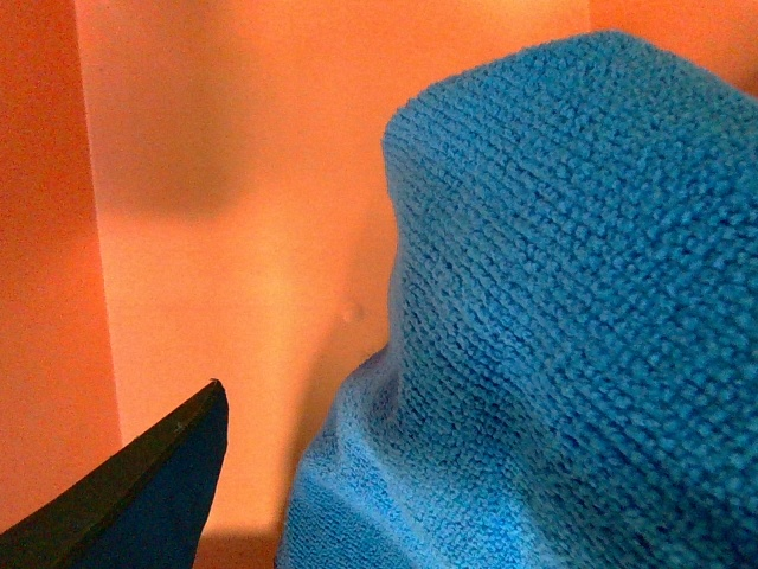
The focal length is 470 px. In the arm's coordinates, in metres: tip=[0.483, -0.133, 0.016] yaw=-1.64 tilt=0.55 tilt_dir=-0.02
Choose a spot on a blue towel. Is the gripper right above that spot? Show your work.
Blue towel: pixel (553, 414)
Where the gripper would land: (416, 395)
Error right in the image ≈ 0.017 m
Error up in the image ≈ 0.005 m, after correcting for the viewing angle (in raw pixels, the point is below the landing spot)
Image right, in the arm's axes = (cos(yaw), sin(yaw)) = (cos(-1.64), sin(-1.64)) = (-0.069, -0.998)
Image up, in the arm's axes = (-sin(yaw), cos(yaw)) = (0.998, -0.069)
Move = error right × image right + error up × image up = 0.017 × (-0.069, -0.998) + 0.005 × (0.998, -0.069) = (0.004, -0.017) m
New position = tip + move = (0.483, -0.133) + (0.004, -0.017) = (0.487, -0.150) m
Length of the move = √(0.004² + (-0.017)²) = 0.017 m
Lined up (within 0.02 m)? 0.017 < 0.02, so yes
